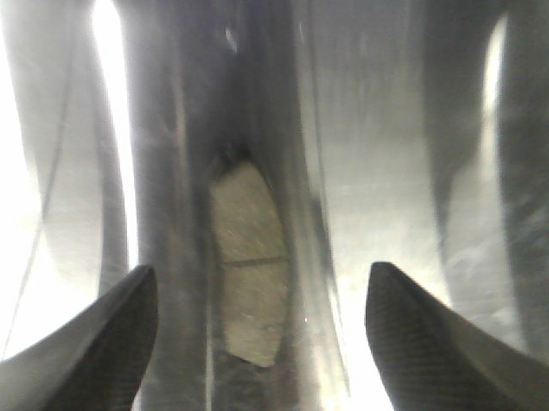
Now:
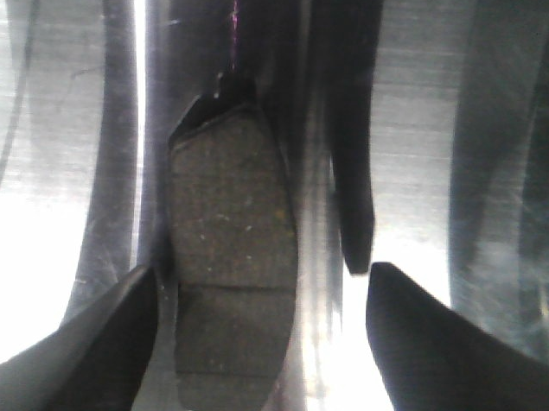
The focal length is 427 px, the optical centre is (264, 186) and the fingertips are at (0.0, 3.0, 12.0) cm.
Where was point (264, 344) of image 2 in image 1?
[273, 297]
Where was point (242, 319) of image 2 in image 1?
[258, 281]
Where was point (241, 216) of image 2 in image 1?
[251, 217]
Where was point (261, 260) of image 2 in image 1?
[265, 242]
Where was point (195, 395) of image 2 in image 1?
[236, 341]
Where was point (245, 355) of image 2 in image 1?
[263, 307]
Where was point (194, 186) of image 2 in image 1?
[225, 204]
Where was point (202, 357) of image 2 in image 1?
[237, 312]
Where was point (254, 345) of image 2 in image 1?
[268, 299]
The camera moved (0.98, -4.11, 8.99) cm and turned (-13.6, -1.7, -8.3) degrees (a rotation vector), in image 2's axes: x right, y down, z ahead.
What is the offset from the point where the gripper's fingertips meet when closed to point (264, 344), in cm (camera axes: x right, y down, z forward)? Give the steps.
In image 1: (273, 297)
Lens distortion: small
Corrected for the turn = (273, 297) rotated by (13.6, 1.7, 8.3) degrees = (277, 195)
Parallax in y = 195 − 344 = -149 px
Pixels from centre = 195 − 186 = 9 px
Depth = (focal length × move down − pixels from centre × move ahead) / parallax = (427 × (-4.11) − 9 × 8.99) / (-149) = (-1754.97 − 80.91) / (-149) = -1835.88 / (-149) = 12.3 cm
Right of the camera = (x − centre x) × depth / focal length = (264 − 264) × 12.3 / 427 = 0.0 cm
Down from the camera = (y − centre y) × depth / focal length = (344 − 186) × 12.3 / 427 = 4.6 cm
From the fingertips = (right, down, depth) − fingertips = (0.0, 4.6, 12.3) − (0.0, 3.0, 12.0) = (0.0, 1.6, 0.3) cm
If I closed now, would that point be between the fingertips? maybe
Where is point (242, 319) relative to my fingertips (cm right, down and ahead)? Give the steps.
In image 1: (258, 281)
Lens distortion: small
Corrected for the turn = (258, 281) rotated by (13.6, 1.7, 8.3) degrees = (265, 178)
Parallax in y = 178 − 319 = -141 px
Pixels from centre = 178 − 186 = -8 px
Depth = (focal length × move down − pixels from centre × move ahead) / parallax = (427 × (-4.11) − (-8) × 8.99) / (-141) = (-1754.97 − (-71.92)) / (-141) = -1683.05 / (-141) = 11.9 cm
Right of the camera = (x − centre x) × depth / focal length = (242 − 264) × 11.9 / 427 = -0.6 cm
Down from the camera = (y − centre y) × depth / focal length = (319 − 186) × 11.9 / 427 = 3.7 cm
From the fingertips = (right, down, depth) − fingertips = (-0.6, 3.7, 11.9) − (0.0, 3.0, 12.0) = (-0.6, 0.7, -0.1) cm
If I closed now, would that point be between the fingertips? yes
